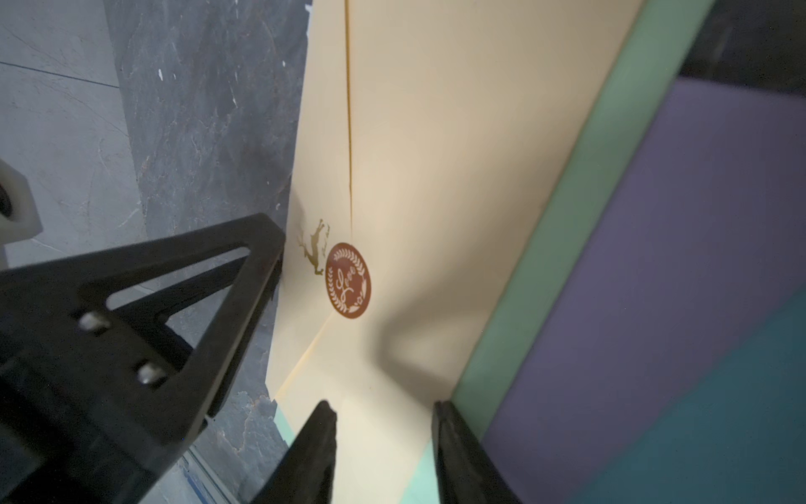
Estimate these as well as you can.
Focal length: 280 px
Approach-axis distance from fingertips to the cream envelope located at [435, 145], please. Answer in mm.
Around 31 millimeters
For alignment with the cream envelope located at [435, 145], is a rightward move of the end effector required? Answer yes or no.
Yes
